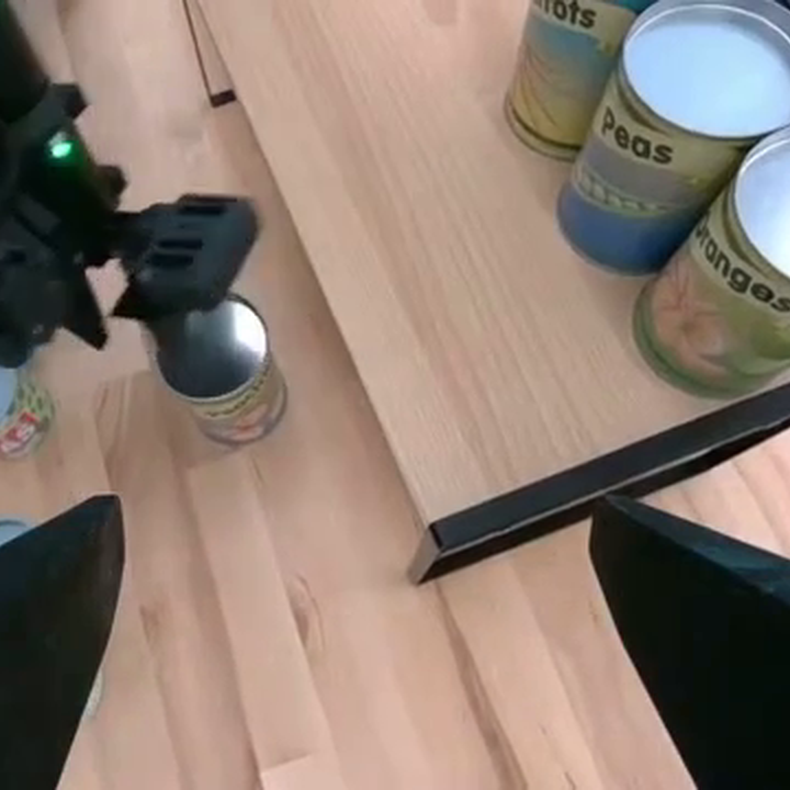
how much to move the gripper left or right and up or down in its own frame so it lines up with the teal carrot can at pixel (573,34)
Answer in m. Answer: Move 0.102 m to the right and 0.095 m up.
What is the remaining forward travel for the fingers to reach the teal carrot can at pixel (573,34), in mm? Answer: That'd be 234 mm.
